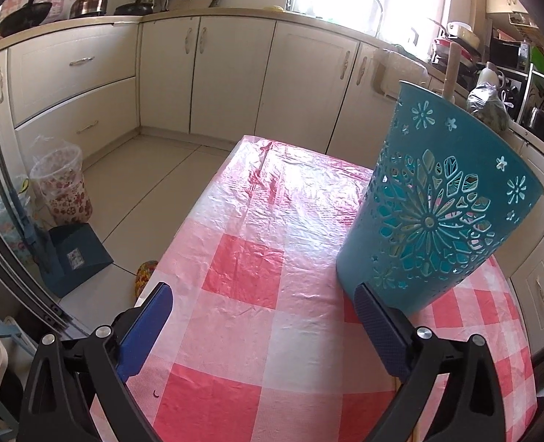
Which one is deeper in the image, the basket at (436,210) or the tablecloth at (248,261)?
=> The tablecloth
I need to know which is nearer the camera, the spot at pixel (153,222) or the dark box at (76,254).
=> The dark box at (76,254)
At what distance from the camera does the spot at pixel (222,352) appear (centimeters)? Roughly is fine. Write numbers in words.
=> Twelve centimetres
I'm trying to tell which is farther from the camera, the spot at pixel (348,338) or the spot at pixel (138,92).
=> The spot at pixel (138,92)
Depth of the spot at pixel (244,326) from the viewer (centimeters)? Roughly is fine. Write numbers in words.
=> Fourteen centimetres
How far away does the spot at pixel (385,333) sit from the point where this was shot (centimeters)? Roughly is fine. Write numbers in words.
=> Eight centimetres
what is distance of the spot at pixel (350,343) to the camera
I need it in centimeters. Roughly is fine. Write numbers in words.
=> Fourteen centimetres
